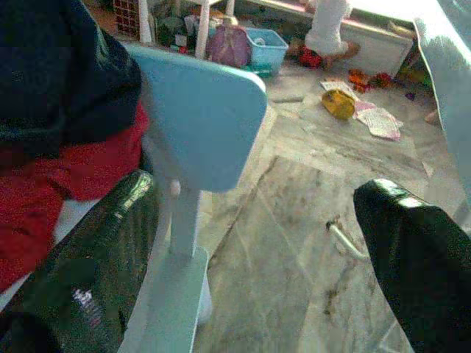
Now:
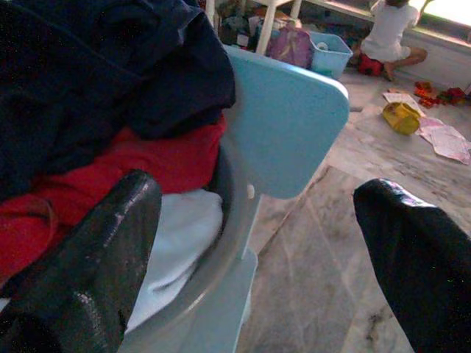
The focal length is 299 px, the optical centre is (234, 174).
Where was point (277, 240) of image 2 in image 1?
[233, 234]
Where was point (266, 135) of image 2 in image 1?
[194, 132]
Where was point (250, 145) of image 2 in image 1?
[180, 143]
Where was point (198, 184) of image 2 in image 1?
hidden
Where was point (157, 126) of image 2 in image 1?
[70, 133]
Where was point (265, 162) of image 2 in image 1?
[197, 158]
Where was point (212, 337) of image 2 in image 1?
[167, 338]
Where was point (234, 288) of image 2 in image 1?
[186, 286]
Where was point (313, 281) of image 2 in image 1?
[271, 268]
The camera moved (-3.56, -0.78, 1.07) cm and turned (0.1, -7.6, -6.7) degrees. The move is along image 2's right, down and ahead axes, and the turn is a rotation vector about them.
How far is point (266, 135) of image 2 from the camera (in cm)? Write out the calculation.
Match in image 1: (194, 132)
Lens distortion: small
Without the rotation = (194, 132) rotated by (-0.1, 7.6, 6.7) degrees = (239, 131)
Parallax in x = 239 - 266 = -27 px
Pixels from centre = 239 - 234 = 5 px
Depth = (focal length · move right - pixels from centre · move ahead) / parallax = (299 · (-3.56) - 5 · 1.07) / (-27) = (-1064.44 - 5.35) / (-27) = -1069.79 / (-27) = 39.6 cm
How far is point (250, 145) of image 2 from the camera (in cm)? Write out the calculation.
Match in image 1: (180, 143)
Lens distortion: small
Without the rotation = (180, 143) rotated by (-0.1, 7.6, 6.7) degrees = (224, 140)
Parallax in x = 224 - 250 = -26 px
Pixels from centre = 224 - 234 = -10 px
Depth = (focal length · move right - pixels from centre · move ahead) / parallax = (299 · (-3.56) - (-10) · 1.07) / (-26) = (-1064.44 - (-10.7)) / (-26) = -1053.74 / (-26) = 40.5 cm
